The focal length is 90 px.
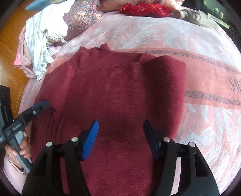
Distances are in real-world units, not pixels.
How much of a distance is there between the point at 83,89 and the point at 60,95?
0.243 ft

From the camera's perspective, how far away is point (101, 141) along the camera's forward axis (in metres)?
0.15

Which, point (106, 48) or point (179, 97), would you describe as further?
point (106, 48)

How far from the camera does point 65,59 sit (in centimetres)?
31.8

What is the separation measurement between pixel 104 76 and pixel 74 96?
0.299 feet

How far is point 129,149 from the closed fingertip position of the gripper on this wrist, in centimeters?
4.7

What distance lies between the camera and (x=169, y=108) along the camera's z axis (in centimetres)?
12.3

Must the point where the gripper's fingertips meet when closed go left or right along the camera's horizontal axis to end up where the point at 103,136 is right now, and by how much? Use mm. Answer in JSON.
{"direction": "left", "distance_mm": 32}

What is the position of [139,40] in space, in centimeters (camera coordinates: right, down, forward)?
(5.8, -17.9, 23.5)

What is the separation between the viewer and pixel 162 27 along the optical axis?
9.15 inches

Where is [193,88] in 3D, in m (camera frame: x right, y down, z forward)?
(0.143, -0.022, 0.141)

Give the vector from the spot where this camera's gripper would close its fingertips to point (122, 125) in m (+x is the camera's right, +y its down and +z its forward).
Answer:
(0.002, 0.007, 0.021)

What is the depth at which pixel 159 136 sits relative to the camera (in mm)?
81

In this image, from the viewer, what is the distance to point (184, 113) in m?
0.13

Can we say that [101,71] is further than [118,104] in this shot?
Yes

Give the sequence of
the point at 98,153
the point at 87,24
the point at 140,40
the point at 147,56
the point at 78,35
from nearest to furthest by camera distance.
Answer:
the point at 98,153 < the point at 147,56 < the point at 140,40 < the point at 87,24 < the point at 78,35

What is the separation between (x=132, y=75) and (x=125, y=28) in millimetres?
253

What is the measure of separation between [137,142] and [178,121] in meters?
0.07

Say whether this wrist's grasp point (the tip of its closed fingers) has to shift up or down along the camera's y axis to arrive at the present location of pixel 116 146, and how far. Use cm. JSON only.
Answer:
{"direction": "down", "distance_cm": 4.3}

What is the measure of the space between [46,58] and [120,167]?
1.819 ft

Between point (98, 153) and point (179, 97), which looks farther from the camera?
point (98, 153)

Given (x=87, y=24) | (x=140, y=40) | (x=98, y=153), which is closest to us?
(x=98, y=153)

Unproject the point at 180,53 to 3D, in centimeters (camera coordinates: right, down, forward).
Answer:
(14.9, -11.4, 17.6)

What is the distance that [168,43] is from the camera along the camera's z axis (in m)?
0.20

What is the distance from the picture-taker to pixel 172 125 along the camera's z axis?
0.382ft

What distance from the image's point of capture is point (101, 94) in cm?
18.5

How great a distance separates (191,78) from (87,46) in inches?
13.79
